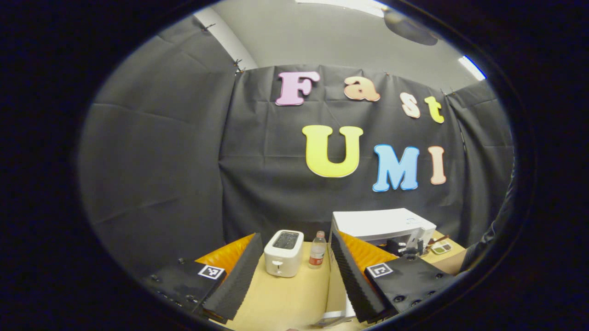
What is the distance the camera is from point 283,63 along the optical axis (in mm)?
1903

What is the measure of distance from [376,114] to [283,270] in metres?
1.062

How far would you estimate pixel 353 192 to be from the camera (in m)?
0.777

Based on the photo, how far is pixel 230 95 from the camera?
2.747 ft

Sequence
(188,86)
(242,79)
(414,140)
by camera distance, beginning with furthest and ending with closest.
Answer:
(242,79) > (414,140) > (188,86)

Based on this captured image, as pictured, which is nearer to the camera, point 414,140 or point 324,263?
point 324,263

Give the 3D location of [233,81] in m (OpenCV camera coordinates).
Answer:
(-0.461, -0.742, 0.847)

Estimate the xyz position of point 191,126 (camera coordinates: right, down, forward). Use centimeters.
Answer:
(-51.4, -23.8, 56.8)

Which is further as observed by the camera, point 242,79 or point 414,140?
point 242,79

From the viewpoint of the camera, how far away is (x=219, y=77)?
27.53 inches

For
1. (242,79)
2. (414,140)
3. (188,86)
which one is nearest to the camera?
(188,86)

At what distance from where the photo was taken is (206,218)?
637mm

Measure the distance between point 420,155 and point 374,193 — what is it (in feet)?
1.568

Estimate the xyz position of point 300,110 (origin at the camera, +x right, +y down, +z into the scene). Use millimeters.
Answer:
(34, -409, 842)

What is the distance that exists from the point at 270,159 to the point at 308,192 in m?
0.297

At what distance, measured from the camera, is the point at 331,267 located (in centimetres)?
49.3

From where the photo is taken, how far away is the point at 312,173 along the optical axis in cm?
79.1

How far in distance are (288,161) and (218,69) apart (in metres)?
0.866

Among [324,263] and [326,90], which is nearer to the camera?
[324,263]

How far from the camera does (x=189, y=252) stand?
0.465 m

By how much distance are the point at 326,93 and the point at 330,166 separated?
0.547 m

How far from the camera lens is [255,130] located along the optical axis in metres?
0.829

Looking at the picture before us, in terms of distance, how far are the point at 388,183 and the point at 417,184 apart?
0.260m
